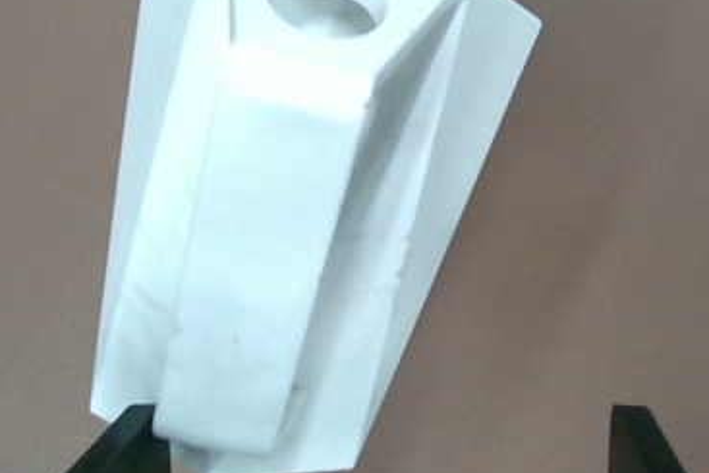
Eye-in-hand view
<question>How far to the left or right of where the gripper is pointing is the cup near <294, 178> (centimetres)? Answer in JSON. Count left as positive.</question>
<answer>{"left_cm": 1.4}</answer>
